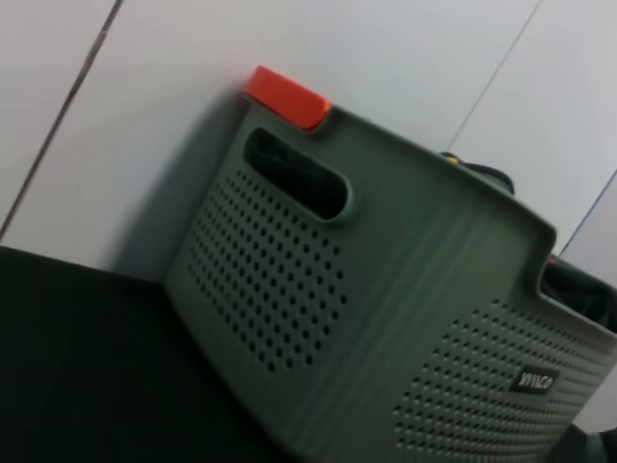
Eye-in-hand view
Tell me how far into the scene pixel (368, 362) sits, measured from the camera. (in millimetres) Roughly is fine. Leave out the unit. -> 327
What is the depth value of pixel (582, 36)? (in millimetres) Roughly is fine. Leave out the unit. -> 688
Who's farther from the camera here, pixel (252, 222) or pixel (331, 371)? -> pixel (252, 222)
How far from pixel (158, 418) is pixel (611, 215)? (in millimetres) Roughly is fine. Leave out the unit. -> 806
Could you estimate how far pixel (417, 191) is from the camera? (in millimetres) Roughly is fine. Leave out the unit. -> 307
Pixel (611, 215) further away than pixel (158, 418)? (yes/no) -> Yes
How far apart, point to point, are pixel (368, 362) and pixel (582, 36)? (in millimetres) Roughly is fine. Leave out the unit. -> 552
